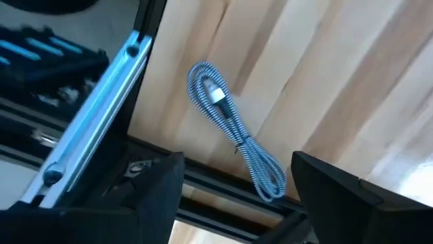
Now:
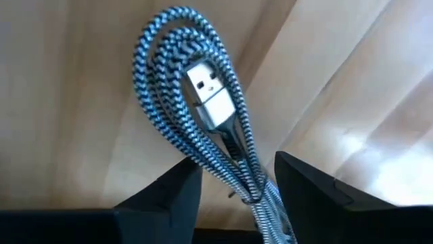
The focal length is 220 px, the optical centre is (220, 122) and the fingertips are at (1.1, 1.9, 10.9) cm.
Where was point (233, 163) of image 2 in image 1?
[225, 120]
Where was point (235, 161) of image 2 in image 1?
[226, 119]
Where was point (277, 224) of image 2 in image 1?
[262, 170]
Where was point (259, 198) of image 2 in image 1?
[242, 142]
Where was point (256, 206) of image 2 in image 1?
[240, 147]
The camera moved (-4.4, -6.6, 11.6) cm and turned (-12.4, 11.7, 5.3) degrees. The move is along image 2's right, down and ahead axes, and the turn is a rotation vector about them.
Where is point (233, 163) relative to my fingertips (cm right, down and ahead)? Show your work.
Match in image 1: (225, 120)
Lens distortion: small
Corrected for the turn = (225, 120) rotated by (12.4, -11.7, -5.3) degrees = (177, 73)
Parallax in y = 73 − 163 = -90 px
Pixels from centre = 73 − 122 = -49 px
Depth = (focal length × move down − pixels from centre × move ahead) ÷ parallax = (220 × (-6.6) − (-49) × 11.6) ÷ (-90) = (-1452 − (-568.4)) ÷ (-90) = -883.6 ÷ (-90) = 9.8 cm
Right of the camera = (x − centre x) × depth ÷ focal length = (233 − 220) × 9.8 ÷ 220 = 0.6 cm
Down from the camera = (y − centre y) × depth ÷ focal length = (163 − 122) × 9.8 ÷ 220 = 1.8 cm
Offset = (right, down, depth) − fingertips = (0.6, 1.8, 9.8) − (1.1, 1.9, 10.9) = (-0.5, -0.1, -1.1) cm
Between the fingers? yes
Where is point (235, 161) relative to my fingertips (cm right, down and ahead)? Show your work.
Match in image 1: (226, 119)
Lens distortion: small
Corrected for the turn = (226, 119) rotated by (12.4, -11.7, -5.3) degrees = (177, 72)
Parallax in y = 72 − 161 = -89 px
Pixels from centre = 72 − 122 = -50 px
Depth = (focal length × move down − pixels from centre × move ahead) ÷ parallax = (220 × (-6.6) − (-50) × 11.6) ÷ (-89) = (-1452 − (-580)) ÷ (-89) = -872 ÷ (-89) = 9.8 cm
Right of the camera = (x − centre x) × depth ÷ focal length = (235 − 220) × 9.8 ÷ 220 = 0.7 cm
Down from the camera = (y − centre y) × depth ÷ focal length = (161 − 122) × 9.8 ÷ 220 = 1.7 cm
Offset = (right, down, depth) − fingertips = (0.7, 1.7, 9.8) − (1.1, 1.9, 10.9) = (-0.4, -0.2, -1.1) cm
Between the fingers? yes
